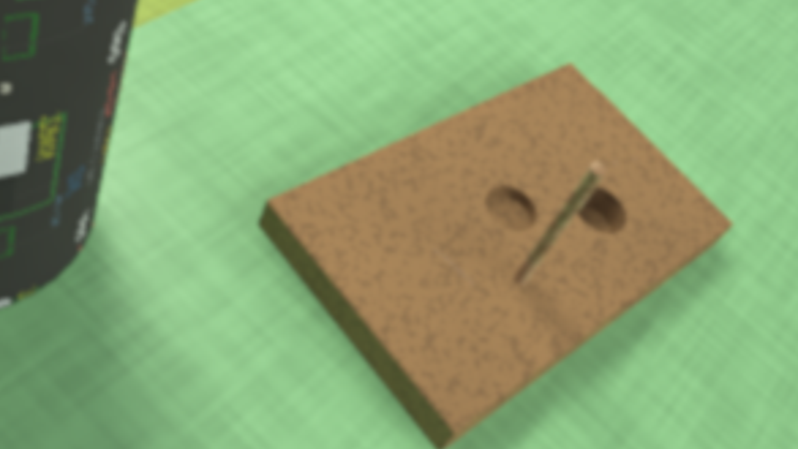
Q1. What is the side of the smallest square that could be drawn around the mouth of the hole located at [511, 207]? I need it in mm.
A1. 16 mm

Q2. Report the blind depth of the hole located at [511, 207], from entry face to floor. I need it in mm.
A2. 5 mm

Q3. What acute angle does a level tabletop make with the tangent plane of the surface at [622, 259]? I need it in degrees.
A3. 0°

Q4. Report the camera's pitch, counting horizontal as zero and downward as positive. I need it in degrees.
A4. 49°

